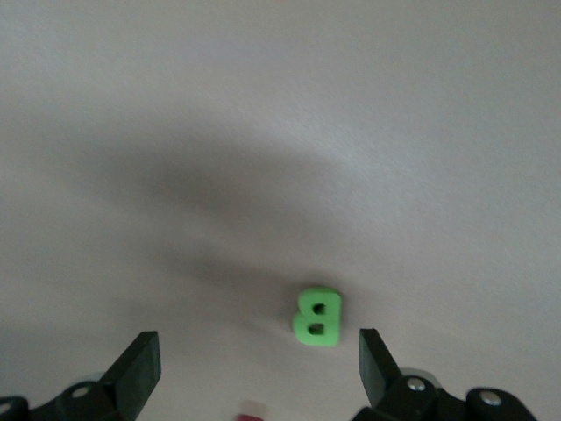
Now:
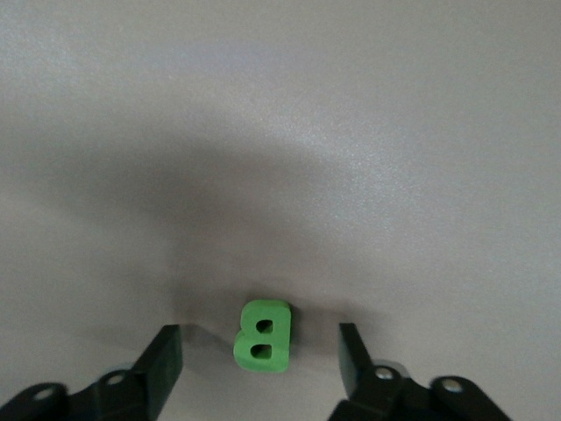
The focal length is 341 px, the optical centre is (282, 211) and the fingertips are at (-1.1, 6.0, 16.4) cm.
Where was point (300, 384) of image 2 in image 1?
[350, 355]
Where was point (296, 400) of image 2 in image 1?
[345, 369]
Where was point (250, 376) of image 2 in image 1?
[307, 348]
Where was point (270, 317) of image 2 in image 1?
[323, 301]
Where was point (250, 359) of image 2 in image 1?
[307, 335]
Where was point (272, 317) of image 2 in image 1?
[324, 302]
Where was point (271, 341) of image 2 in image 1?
[324, 321]
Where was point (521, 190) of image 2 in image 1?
[532, 194]
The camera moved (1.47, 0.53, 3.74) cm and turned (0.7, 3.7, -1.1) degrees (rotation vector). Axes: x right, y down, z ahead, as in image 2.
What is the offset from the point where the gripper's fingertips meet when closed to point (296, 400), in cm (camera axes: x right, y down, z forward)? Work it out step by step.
Same point in image 1: (345, 369)
Lens distortion: small
With the camera's turn undone = (345, 369) rotated by (-0.7, -3.7, 1.1) degrees = (320, 374)
Shift in y = 374 - 400 = -26 px
Pixels from centre = 374 - 211 = 163 px
Depth = (focal length * move down - pixels from centre * move ahead) / shift = (341 * 0.53 - 163 * 3.74) / (-26) = (180.73 - 609.62) / (-26) = -428.89 / (-26) = 16.5 cm
Right of the camera = (x - centre x) * depth / focal length = (296 - 282) * 16.5 / 341 = 0.7 cm
Down from the camera = (y - centre y) * depth / focal length = (400 - 211) * 16.5 / 341 = 9.1 cm
Offset = (right, down, depth) - fingertips = (0.7, 9.1, 16.5) - (-1.1, 6.0, 16.4) = (1.8, 3.1, 0.1) cm
Is that point where the fingertips would close? no
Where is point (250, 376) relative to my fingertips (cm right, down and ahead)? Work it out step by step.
Same point in image 1: (307, 348)
Lens distortion: small
With the camera's turn undone = (307, 348) rotated by (-0.7, -3.7, 1.1) degrees = (282, 353)
Shift in x = 282 - 250 = 32 px
Pixels from centre = 282 - 282 = 0 px
Depth = (focal length * move right - pixels from centre * move ahead) / shift = (341 * 1.47 - 0 * 3.74) / 32 = (501.27 - 0) / 32 = 501.27 / 32 = 15.7 cm
Right of the camera = (x - centre x) * depth / focal length = (250 - 282) * 15.7 / 341 = -1.5 cm
Down from the camera = (y - centre y) * depth / focal length = (376 - 211) * 15.7 / 341 = 7.6 cm
Offset = (right, down, depth) - fingertips = (-1.5, 7.6, 15.7) - (-1.1, 6.0, 16.4) = (-0.4, 1.6, -0.7) cm
Is that point where the fingertips would close? maybe
